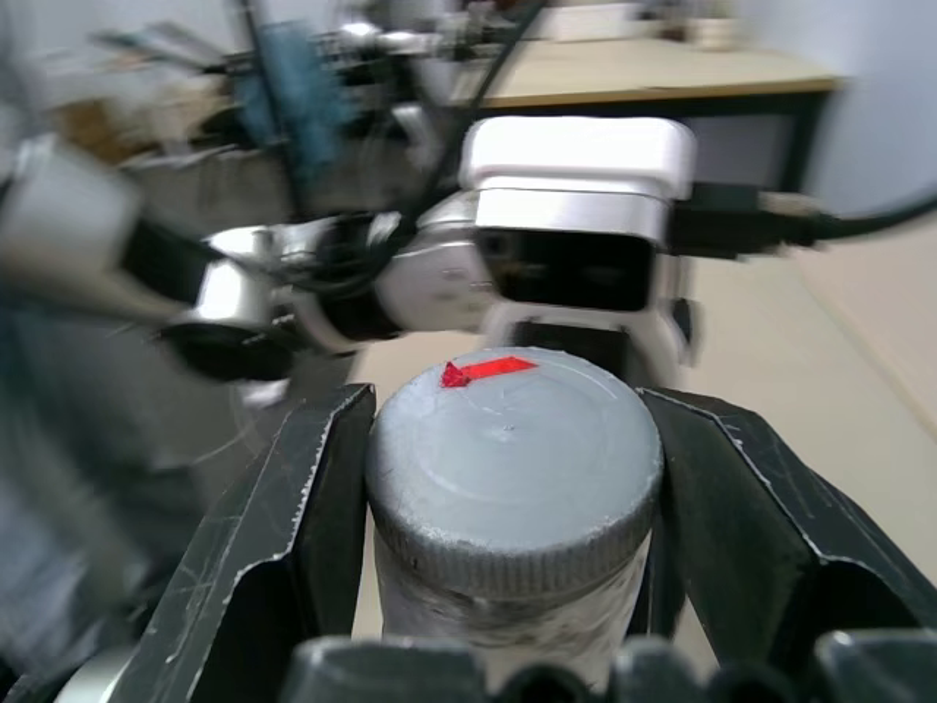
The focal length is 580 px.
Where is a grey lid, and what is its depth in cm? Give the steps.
Position in the image: (511, 453)
Opposite edges: (366, 473), (661, 473)
Size in the image = 661 - 366 = 295 px
Real size ~ 4.2 cm
Distance = focal length * real size / size in the image = 580 * 4.2 / 295 = 8.3 cm
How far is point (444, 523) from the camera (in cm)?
7.6
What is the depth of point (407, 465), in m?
0.08
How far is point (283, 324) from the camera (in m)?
0.32
